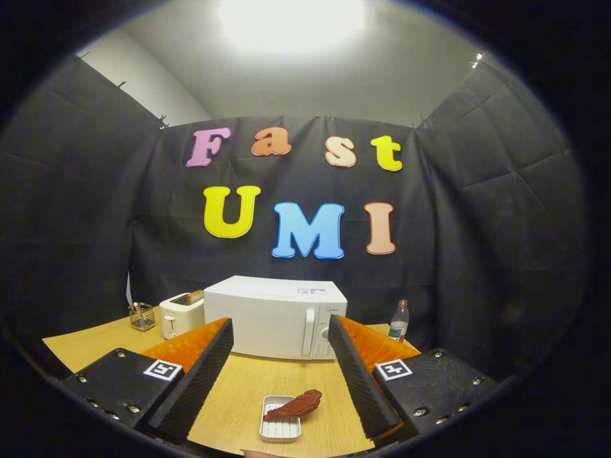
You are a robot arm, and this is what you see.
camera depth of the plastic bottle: 21.9 inches
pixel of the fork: Not found
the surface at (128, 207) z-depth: 33.5 inches
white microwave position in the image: (275, 316)
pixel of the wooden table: (246, 388)
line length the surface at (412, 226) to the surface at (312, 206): 21.5 inches
